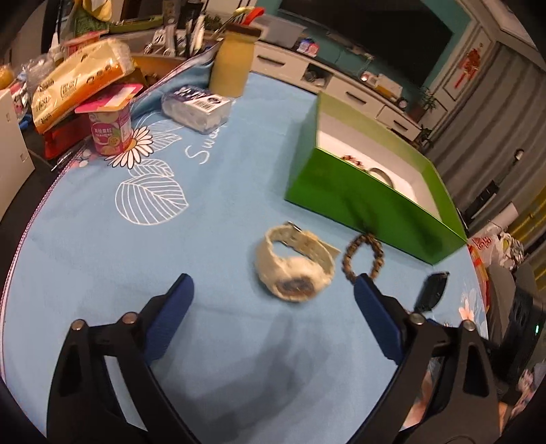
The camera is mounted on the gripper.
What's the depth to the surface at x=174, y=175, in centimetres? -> 19.4 cm.
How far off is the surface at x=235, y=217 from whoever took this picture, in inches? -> 7.6 in.
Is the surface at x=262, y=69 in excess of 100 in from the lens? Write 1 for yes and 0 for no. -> 0
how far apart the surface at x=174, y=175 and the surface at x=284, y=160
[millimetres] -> 142 mm.
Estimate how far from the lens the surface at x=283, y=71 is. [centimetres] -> 146.3 cm.
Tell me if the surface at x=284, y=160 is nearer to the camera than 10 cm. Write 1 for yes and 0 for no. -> 0
